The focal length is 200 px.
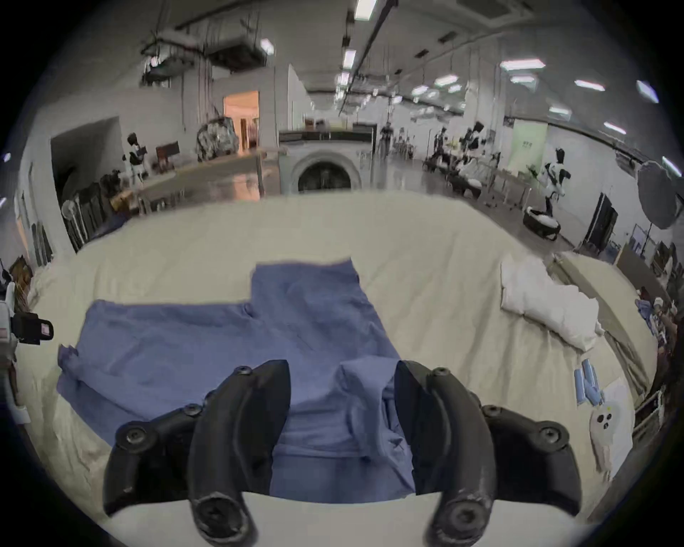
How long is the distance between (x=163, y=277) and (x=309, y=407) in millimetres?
418

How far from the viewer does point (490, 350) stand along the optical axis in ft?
0.768

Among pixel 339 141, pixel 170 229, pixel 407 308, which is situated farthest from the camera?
pixel 339 141

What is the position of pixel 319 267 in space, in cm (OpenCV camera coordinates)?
(-3.6, -1.0, 32.7)

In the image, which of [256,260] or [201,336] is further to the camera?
[256,260]

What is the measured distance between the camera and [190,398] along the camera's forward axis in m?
0.172

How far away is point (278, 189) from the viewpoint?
4.056 ft

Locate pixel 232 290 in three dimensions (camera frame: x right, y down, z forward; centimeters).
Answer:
(-19.2, 3.0, 32.4)

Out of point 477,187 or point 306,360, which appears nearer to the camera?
point 306,360

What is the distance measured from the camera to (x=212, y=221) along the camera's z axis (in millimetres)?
564

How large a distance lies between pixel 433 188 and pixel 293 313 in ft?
14.339

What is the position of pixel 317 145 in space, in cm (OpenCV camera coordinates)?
(-14.5, -77.5, 106.5)

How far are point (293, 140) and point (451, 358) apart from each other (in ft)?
4.264

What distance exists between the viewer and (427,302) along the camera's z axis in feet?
1.028

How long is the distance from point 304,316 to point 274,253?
194mm

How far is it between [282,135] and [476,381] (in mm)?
1382

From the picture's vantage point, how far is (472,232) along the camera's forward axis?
0.544 meters

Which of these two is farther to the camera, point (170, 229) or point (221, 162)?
point (221, 162)

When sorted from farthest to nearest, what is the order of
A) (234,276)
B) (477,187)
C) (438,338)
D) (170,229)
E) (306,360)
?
(477,187), (170,229), (234,276), (438,338), (306,360)

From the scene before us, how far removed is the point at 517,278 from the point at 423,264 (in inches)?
8.56

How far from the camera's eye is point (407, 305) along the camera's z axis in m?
0.309

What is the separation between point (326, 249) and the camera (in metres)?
0.428

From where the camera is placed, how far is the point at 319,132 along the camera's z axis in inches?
40.12
